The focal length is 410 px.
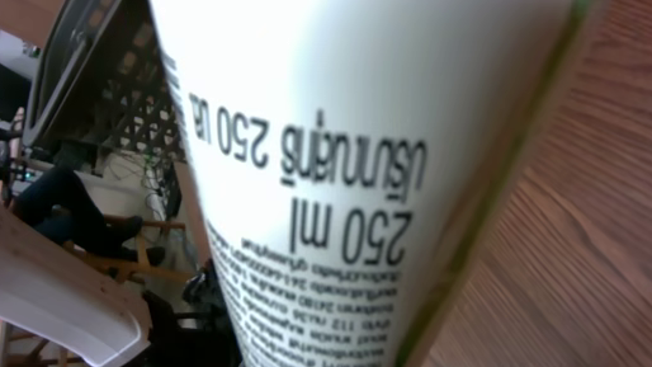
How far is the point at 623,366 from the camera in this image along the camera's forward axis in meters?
0.27

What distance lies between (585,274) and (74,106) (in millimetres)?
517

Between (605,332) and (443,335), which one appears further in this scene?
(443,335)

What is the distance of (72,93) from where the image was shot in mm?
440

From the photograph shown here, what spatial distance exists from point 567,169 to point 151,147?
0.47 m

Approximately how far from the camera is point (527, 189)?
13.73 inches

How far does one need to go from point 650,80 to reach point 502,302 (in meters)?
0.20

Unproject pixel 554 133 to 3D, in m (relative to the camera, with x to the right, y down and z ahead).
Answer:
(0.194, -0.042, 0.348)

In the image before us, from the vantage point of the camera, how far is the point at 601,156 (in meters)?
0.32

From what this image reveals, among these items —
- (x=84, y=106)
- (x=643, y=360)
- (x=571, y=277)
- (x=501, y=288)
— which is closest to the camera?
(x=643, y=360)

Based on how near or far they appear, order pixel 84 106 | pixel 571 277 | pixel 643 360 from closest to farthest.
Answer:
pixel 643 360 → pixel 571 277 → pixel 84 106

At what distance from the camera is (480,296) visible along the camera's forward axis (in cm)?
34.8

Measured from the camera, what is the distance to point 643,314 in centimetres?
27.3

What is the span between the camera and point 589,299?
0.29 m

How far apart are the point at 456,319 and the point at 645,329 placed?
132 millimetres

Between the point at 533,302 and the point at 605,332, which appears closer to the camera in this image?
the point at 605,332

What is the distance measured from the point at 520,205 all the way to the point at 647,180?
88mm

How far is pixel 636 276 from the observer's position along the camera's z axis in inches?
11.07

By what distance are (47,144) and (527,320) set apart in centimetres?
53.3

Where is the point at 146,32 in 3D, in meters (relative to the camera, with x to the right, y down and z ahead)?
(-0.186, -0.157, 0.424)

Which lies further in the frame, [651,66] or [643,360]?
[651,66]

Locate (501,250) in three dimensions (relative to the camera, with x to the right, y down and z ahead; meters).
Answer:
(0.148, 0.057, 0.347)

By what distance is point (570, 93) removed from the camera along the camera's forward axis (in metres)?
0.35
